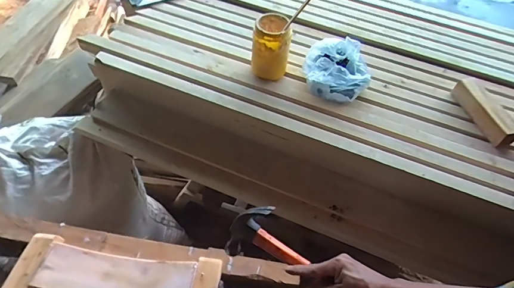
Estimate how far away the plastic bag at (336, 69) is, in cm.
86.3
